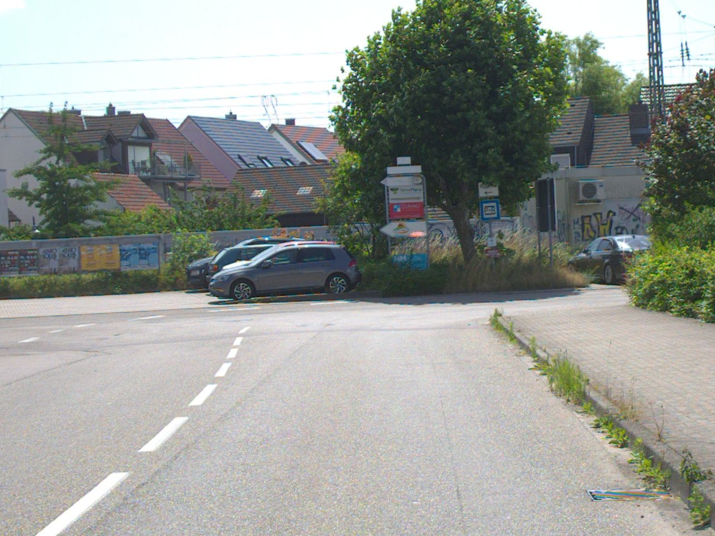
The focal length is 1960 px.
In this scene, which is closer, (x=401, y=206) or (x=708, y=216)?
(x=708, y=216)

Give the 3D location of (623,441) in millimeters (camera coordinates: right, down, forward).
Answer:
(2001, 1301, 14734)

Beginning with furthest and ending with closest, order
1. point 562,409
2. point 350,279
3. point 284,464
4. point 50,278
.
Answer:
point 50,278, point 350,279, point 562,409, point 284,464

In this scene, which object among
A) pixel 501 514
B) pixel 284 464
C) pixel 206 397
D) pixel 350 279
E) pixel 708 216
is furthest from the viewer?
pixel 350 279

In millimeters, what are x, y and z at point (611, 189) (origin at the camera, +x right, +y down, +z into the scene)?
(8152, -2525, 62866)

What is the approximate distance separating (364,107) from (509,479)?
150 feet

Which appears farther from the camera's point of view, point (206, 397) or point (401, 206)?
point (401, 206)

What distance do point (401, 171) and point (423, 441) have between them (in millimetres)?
42348

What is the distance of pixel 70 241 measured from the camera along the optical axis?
78.1m

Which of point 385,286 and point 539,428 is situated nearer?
point 539,428

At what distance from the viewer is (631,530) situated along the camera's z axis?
33.9ft

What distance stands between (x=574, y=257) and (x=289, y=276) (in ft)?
27.9

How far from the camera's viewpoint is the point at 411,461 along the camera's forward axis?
13945mm

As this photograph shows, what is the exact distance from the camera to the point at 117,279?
63196 mm

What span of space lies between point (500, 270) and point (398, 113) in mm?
5298

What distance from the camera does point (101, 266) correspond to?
63332 mm

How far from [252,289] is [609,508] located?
141 ft

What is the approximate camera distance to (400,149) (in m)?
55.8

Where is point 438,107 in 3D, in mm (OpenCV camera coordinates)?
(2306, -4546, 55904)

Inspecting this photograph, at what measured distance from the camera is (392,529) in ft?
34.9

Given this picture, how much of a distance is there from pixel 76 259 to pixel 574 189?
16326 mm

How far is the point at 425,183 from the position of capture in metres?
55.9

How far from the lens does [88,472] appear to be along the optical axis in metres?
13.9
